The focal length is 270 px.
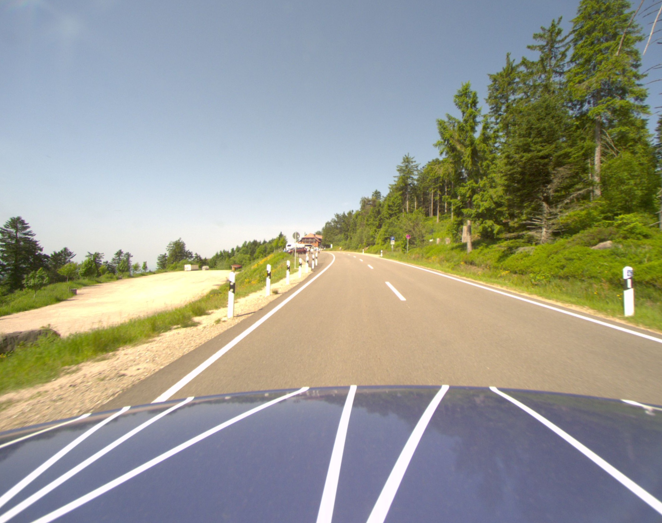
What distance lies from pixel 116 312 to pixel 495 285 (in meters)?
33.8

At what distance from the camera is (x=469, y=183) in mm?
17409

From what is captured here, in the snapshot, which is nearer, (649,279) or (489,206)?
(649,279)

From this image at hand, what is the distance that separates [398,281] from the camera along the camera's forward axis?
12.8 meters

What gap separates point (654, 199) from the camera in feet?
41.4

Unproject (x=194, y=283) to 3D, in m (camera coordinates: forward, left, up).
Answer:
(61.66, 28.83, -4.56)

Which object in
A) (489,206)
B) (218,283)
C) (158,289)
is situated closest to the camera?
(489,206)

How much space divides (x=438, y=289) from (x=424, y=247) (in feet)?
73.6

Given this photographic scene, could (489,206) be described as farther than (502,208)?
No

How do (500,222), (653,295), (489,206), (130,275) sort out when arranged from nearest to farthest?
(653,295) → (489,206) → (500,222) → (130,275)

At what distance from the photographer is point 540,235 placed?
12.3m

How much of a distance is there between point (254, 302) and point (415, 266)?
15.6 m

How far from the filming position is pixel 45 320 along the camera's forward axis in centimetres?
2453

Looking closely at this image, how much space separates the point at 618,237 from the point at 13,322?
38353 mm

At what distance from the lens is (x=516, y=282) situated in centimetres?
1149

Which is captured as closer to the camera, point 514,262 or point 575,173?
point 575,173

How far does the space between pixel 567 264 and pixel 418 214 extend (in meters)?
28.5

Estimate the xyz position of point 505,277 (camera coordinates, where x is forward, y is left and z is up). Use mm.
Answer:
(12568, -8561, -775)

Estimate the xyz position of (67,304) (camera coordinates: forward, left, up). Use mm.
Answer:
(36570, 31843, -5099)

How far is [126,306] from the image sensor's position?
33.4 metres

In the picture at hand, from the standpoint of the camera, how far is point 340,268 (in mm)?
21196

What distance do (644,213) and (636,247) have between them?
29.5ft

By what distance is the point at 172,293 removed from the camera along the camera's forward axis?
46039 mm
